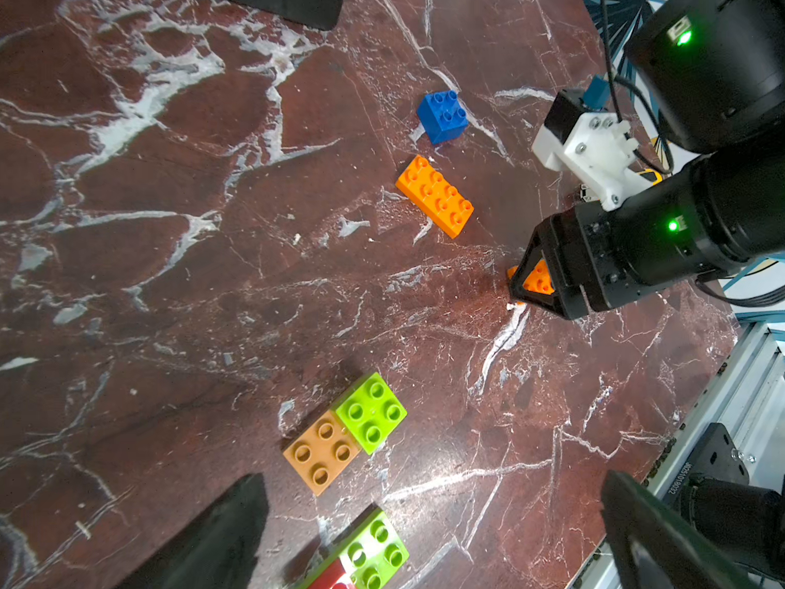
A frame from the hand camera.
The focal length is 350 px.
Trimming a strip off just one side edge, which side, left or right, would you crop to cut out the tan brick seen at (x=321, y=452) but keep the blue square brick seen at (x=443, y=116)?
left

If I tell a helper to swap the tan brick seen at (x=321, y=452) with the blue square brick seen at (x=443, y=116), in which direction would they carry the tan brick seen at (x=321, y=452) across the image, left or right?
right

